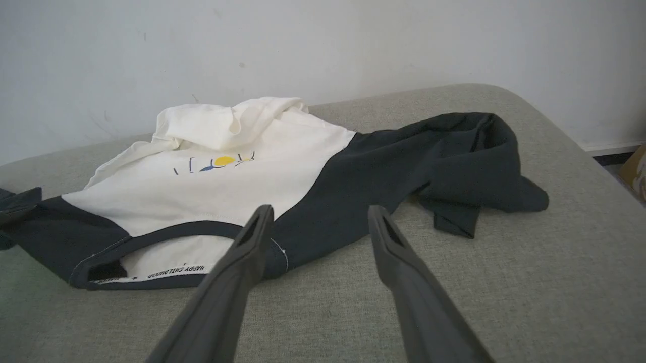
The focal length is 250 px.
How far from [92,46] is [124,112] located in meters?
0.148

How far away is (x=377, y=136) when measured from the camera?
0.287 m

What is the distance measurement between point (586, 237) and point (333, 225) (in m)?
0.203

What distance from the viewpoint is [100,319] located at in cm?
19.4

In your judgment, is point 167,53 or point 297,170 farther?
point 167,53

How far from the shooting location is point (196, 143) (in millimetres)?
316

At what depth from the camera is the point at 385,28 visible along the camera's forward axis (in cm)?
42.9

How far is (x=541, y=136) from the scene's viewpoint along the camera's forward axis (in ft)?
0.925

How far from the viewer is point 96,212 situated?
0.256 metres

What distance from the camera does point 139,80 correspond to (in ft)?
1.634

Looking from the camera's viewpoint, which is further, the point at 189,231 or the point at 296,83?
the point at 296,83

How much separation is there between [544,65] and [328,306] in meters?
0.617

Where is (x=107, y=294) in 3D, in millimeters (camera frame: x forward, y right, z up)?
(207, -184, -98)

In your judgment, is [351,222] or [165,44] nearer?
[351,222]

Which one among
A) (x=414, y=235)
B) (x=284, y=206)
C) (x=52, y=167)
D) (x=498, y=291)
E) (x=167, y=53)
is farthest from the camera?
(x=167, y=53)

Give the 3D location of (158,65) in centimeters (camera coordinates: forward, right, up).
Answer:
(47.5, -31.5, 22.6)

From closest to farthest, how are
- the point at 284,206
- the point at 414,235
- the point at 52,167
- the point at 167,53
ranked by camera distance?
1. the point at 414,235
2. the point at 284,206
3. the point at 52,167
4. the point at 167,53

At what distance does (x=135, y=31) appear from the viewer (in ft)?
1.404

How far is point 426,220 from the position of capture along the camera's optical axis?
8.42 inches

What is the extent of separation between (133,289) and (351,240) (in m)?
0.188

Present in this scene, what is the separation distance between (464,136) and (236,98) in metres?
0.450

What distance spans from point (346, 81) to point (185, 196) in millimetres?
382

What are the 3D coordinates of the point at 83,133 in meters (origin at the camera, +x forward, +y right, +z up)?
(0.593, -0.585, 0.118)
